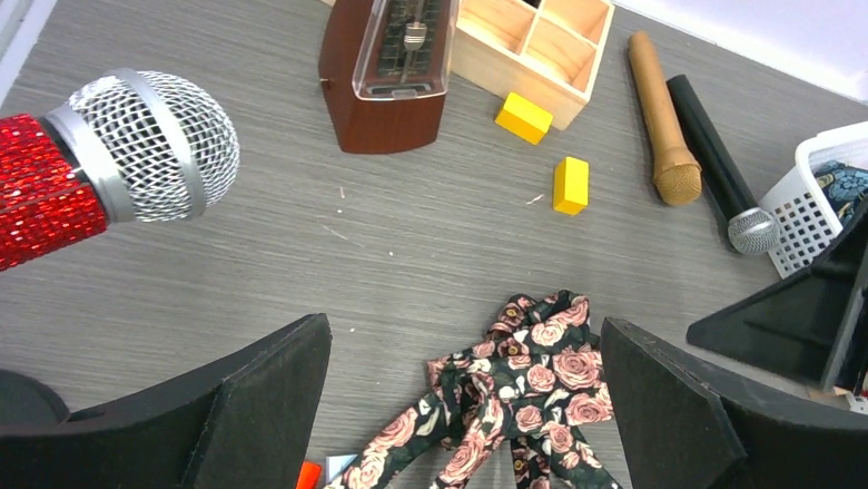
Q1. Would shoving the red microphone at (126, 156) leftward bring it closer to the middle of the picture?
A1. no

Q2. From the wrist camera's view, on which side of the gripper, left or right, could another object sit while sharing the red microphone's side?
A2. left

